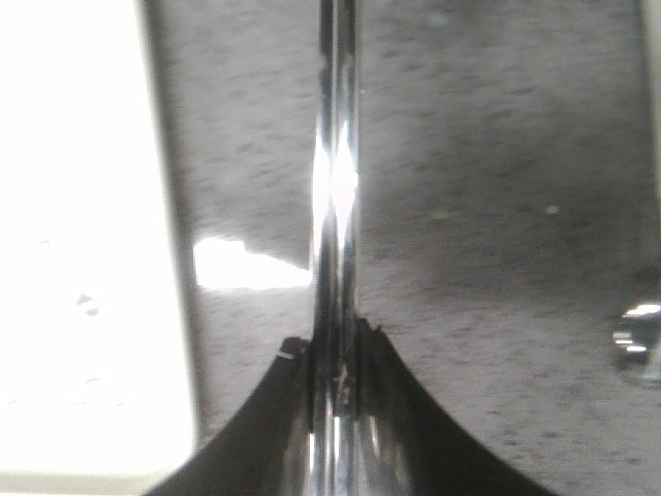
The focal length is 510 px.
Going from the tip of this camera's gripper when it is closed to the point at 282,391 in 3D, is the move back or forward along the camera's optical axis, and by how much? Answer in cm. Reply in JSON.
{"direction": "back", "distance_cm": 2.8}

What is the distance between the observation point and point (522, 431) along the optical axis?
0.659ft

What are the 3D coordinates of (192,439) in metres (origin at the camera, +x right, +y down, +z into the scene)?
(-0.053, 0.081, 0.203)

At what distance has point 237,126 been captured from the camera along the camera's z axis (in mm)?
187

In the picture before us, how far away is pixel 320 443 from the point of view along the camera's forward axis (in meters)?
0.103

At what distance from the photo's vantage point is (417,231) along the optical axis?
0.622ft

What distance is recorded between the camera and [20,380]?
0.683ft

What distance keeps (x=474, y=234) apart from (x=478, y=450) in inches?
4.95

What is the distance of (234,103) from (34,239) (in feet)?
0.309

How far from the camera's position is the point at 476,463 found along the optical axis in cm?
6.7

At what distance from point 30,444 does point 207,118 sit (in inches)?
6.07

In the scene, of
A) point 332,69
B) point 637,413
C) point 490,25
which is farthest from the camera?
point 637,413

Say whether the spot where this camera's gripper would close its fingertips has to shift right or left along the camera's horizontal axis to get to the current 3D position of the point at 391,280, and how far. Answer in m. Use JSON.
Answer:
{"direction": "right", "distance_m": 0.022}

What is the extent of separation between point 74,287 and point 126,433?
63mm

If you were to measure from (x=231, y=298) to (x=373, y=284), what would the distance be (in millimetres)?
55

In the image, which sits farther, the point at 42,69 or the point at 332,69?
the point at 42,69

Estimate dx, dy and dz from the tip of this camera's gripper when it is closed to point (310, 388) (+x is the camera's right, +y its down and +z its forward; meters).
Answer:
(-0.006, -0.002, -0.017)

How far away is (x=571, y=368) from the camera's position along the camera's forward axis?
0.640 feet

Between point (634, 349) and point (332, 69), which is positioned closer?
point (332, 69)

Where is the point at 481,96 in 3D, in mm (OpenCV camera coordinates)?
(54, -49, 180)

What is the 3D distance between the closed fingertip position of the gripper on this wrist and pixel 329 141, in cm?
5.3

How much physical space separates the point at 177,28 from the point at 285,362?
136mm

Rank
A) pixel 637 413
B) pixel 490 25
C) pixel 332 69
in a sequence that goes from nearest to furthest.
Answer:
pixel 332 69
pixel 490 25
pixel 637 413

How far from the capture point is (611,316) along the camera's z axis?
0.625 feet

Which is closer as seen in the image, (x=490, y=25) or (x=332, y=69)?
(x=332, y=69)

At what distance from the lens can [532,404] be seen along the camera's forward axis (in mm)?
199

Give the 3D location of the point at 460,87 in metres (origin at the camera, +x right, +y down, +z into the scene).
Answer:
(0.047, -0.052, 0.180)
